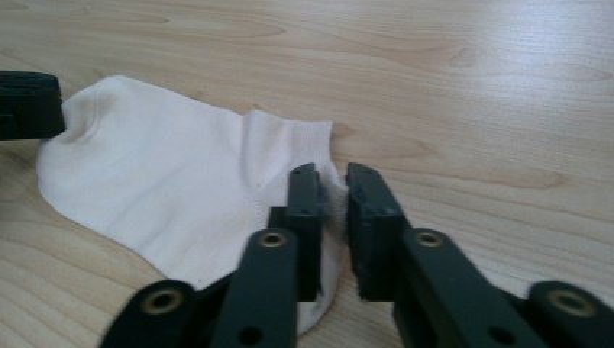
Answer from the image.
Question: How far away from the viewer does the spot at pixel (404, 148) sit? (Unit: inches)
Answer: The distance between the lens and the spot at pixel (404, 148) is 5.4 inches.

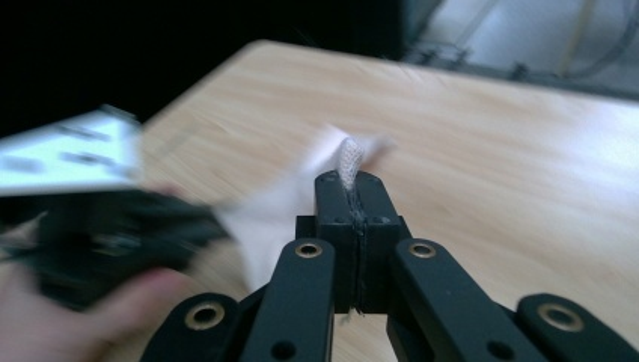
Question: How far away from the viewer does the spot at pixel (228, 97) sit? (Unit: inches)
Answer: The distance between the lens and the spot at pixel (228, 97) is 18.3 inches.

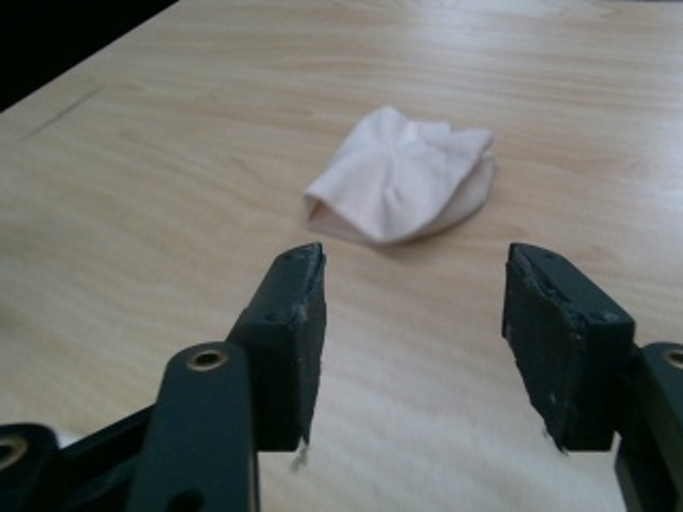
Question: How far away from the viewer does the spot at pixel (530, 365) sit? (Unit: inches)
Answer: The distance between the lens and the spot at pixel (530, 365) is 3.2 inches.

